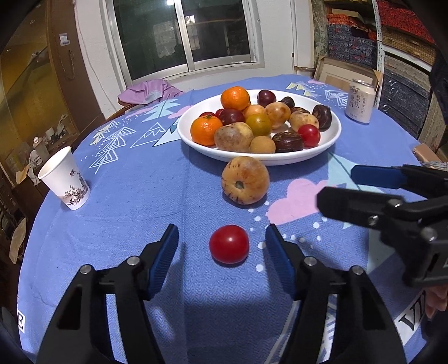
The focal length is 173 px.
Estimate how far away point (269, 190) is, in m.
0.178
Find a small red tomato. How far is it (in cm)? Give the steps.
Pixel: (229, 244)
Edges: (208, 245), (249, 245)
Size in the image = 249 - 208 = 41 px
True size: about 2.9 cm
Distance from the camera = focal length * true size / size in the image = 173 * 2.9 / 41 = 12.2 cm
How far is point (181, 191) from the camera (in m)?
0.197
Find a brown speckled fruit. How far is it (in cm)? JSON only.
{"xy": [245, 179], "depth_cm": 14.7}
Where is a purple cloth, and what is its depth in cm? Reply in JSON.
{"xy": [148, 91], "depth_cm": 88.3}
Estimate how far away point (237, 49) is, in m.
1.124
